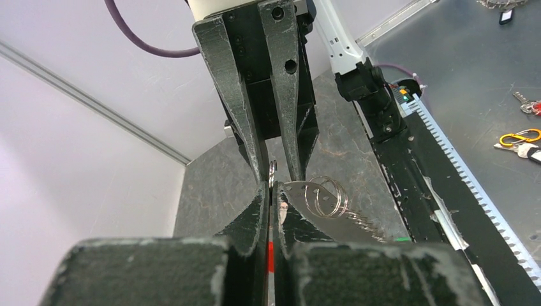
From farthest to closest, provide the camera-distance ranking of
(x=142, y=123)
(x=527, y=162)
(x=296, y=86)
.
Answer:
(x=142, y=123) > (x=527, y=162) > (x=296, y=86)

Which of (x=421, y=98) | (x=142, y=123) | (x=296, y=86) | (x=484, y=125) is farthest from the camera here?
(x=142, y=123)

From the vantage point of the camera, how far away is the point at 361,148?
625 millimetres

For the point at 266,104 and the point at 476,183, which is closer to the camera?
the point at 266,104

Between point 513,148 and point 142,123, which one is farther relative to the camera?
point 142,123

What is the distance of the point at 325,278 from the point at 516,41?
710 mm

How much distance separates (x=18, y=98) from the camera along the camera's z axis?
30.00 inches

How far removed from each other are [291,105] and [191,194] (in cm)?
89.5

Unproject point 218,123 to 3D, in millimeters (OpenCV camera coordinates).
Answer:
(-213, -113, 1044)

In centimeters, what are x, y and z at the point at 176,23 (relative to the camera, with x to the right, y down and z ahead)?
(-27.9, -36.9, 77.7)

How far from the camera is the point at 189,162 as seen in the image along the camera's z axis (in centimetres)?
116.0

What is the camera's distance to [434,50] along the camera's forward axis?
0.637 m

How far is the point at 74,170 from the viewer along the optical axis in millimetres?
798

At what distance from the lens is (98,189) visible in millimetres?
829

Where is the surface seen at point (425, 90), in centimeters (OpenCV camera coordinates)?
(32.7, -13.7, 59.6)

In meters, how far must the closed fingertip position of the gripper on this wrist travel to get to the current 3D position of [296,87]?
0.065

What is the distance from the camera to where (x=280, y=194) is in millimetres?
124

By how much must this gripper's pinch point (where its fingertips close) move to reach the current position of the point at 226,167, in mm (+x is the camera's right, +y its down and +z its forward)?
(-163, 29, 789)

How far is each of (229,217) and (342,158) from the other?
14.38 inches

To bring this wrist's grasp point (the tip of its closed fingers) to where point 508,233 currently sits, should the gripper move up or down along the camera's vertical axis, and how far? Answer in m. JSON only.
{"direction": "down", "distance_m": 0.094}

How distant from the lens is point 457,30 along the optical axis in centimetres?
62.5

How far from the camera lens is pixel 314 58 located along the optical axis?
2.874 feet

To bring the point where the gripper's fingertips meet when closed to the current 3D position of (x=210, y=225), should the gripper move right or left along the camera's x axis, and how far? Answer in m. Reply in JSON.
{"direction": "left", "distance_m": 0.189}

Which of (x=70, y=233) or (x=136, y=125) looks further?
(x=136, y=125)

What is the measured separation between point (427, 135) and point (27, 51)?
109.5 centimetres

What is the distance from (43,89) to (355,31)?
959 mm

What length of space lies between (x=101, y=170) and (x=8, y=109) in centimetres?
27.4
